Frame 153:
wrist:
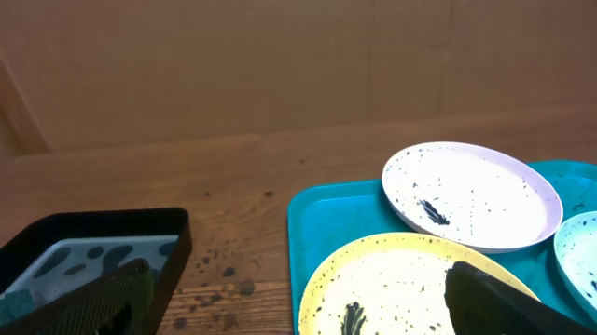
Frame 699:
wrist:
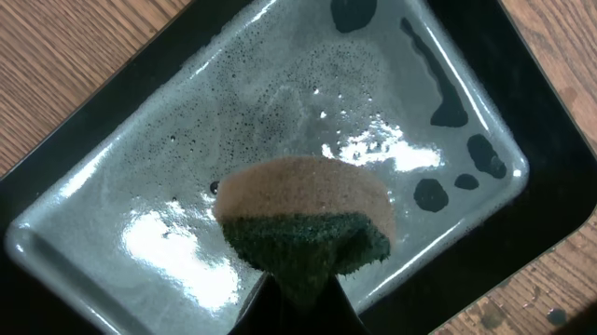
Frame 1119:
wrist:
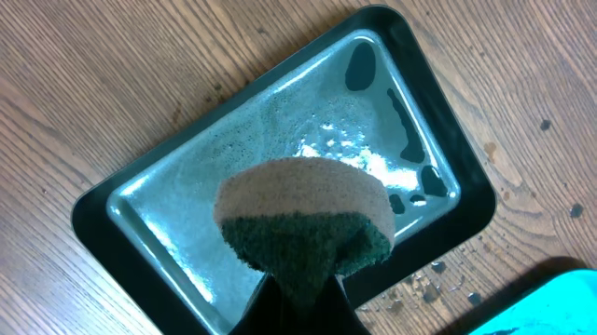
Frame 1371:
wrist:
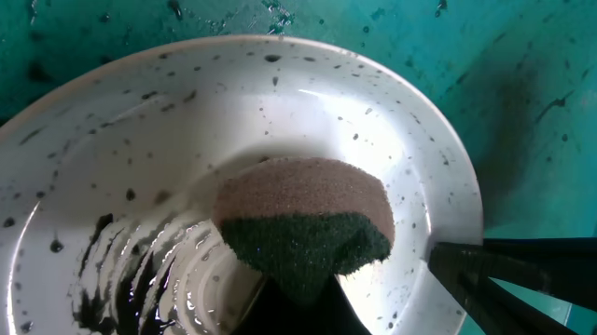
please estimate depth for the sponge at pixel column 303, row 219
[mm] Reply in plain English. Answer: The sponge at pixel column 303, row 219 lies at roughly 75 millimeters from the camera.
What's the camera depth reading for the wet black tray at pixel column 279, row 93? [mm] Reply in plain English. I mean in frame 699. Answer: Relative to the camera, the wet black tray at pixel column 279, row 93 sits at a depth of 158 millimeters.
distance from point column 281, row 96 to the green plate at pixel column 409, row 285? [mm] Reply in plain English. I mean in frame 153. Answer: The direct distance between point column 281, row 96 and the green plate at pixel column 409, row 285 works out to 417 millimeters.
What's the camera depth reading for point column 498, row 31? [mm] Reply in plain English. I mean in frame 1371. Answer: The depth at point column 498, row 31 is 124 millimeters.
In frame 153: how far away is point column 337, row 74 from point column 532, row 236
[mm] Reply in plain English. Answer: Straight-line distance, point column 532, row 236 to point column 337, row 74: 397 millimeters.
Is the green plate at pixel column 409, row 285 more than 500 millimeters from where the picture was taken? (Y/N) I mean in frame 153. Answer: N
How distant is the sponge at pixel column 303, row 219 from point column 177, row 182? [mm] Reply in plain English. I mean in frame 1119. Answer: Point column 177, row 182 and the sponge at pixel column 303, row 219 are 194 millimeters apart.
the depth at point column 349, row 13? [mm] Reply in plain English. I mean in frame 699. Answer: The depth at point column 349, row 13 is 151 millimeters.
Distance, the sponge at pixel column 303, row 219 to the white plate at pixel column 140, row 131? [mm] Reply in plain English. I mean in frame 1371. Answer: Between the sponge at pixel column 303, row 219 and the white plate at pixel column 140, row 131, the distance is 57 millimeters.
